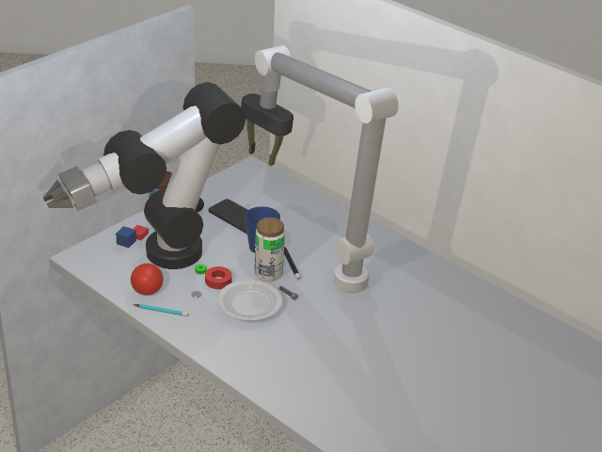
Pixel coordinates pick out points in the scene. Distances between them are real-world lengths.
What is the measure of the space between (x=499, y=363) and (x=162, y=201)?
84.4cm

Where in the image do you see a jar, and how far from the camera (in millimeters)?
(269, 249), 2420 millimeters

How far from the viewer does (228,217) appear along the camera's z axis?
2.67 m

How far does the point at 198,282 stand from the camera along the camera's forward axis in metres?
2.46

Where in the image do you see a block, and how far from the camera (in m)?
[126, 236], 2.542 m

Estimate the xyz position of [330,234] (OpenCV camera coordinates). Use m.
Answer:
(0.073, 0.022, 2.645)

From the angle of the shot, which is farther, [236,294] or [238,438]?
[238,438]

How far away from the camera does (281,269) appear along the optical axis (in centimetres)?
247.7

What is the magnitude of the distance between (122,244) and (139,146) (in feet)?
1.14

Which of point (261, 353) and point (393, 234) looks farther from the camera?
point (393, 234)

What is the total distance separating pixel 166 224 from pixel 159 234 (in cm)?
4.8

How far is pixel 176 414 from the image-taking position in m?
3.31

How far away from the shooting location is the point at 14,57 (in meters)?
5.25

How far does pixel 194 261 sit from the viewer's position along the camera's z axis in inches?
98.88

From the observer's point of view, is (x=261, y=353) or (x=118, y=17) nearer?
(x=261, y=353)

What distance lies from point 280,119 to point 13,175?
67.9 cm

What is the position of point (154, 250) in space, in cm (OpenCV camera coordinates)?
(-34.2, 5.6, 250.1)

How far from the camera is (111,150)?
2324mm

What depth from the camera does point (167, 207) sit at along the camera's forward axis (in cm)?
244.8
